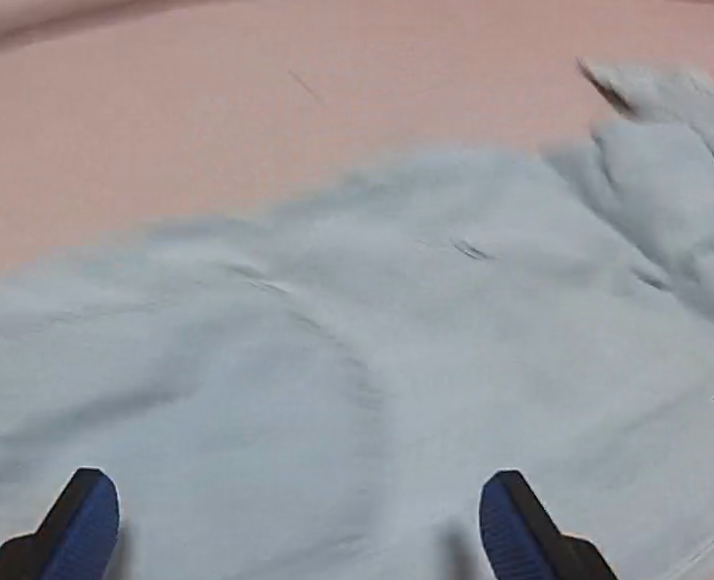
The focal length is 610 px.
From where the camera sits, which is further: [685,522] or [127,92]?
[127,92]

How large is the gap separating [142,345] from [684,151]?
0.285m

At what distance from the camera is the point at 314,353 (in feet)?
0.707

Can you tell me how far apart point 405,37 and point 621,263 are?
0.992 feet

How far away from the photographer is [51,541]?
8.4 cm

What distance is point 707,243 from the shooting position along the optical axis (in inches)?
10.22

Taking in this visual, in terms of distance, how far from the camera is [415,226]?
0.882 ft

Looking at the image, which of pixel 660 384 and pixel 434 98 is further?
pixel 434 98

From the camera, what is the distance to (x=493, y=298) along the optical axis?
244 millimetres

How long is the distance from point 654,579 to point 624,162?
205mm

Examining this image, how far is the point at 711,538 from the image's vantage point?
0.572 feet

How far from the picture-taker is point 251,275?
9.49 inches

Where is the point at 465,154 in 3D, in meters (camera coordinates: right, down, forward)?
(0.056, -0.070, 0.306)

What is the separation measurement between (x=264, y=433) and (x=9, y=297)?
125 millimetres

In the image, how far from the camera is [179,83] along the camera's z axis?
400 millimetres

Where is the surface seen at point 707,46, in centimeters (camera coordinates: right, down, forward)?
(40.6, -28.0, 57.5)

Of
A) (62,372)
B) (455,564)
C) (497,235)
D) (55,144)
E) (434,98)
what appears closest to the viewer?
(455,564)

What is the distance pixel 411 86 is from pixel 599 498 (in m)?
0.316

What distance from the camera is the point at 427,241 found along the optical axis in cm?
26.4

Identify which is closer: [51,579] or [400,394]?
[51,579]

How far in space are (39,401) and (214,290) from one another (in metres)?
0.080

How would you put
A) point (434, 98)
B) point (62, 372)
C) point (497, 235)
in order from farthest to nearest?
point (434, 98) > point (497, 235) > point (62, 372)

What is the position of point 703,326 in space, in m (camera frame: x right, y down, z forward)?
(0.158, 0.015, 0.244)
